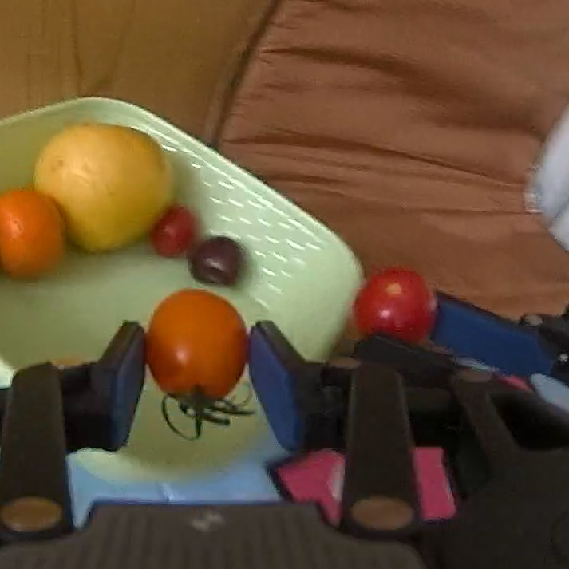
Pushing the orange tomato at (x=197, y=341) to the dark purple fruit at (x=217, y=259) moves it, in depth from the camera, farther
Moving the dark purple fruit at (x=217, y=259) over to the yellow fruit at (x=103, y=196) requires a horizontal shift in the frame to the left.
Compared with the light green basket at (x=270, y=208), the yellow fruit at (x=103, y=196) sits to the left in the photo.
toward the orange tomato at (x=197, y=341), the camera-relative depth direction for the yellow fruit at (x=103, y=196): closer
